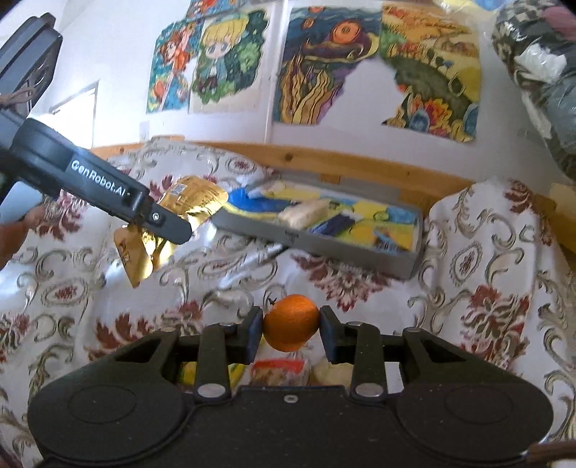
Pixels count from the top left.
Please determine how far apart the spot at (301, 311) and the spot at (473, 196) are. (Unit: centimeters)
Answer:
42.8 centimeters.
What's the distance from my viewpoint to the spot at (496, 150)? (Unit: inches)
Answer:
19.0 inches.
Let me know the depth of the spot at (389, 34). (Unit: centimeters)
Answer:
48.4 centimeters.
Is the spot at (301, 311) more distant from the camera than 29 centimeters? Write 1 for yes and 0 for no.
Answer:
0
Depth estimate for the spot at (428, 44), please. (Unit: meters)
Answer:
0.456 meters.
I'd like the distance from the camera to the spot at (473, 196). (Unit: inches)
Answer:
15.5 inches.
